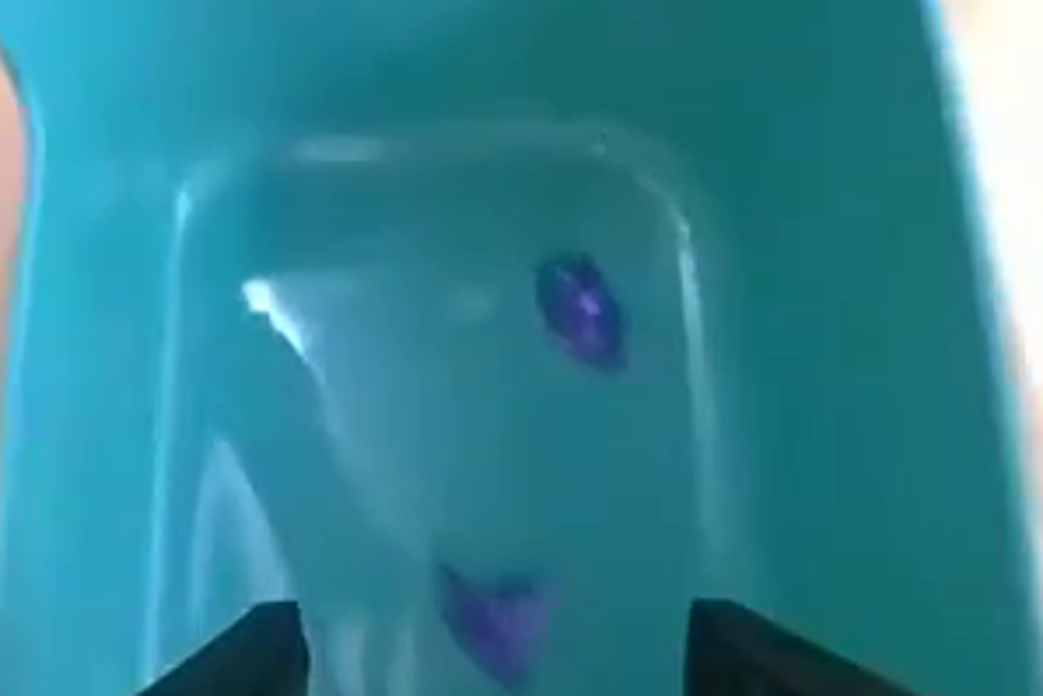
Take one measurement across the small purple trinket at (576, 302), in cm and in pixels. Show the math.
Real size ~ 2.7 cm
Opposite edges: (554, 257), (610, 370)
Size in the image = sqrt((610 - 554)**2 + (370 - 257)**2) = 126 px
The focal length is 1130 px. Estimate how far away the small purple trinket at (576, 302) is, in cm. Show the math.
Distance from the camera = focal length * real size / size in the image = 1130 * 2.7 / 126 = 24.2 cm
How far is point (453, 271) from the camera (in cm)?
23.5
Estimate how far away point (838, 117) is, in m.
0.196
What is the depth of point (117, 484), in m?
0.205
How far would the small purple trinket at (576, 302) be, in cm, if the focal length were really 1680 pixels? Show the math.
Distance from the camera = focal length * real size / size in the image = 1680 * 2.7 / 126 = 36.0 cm
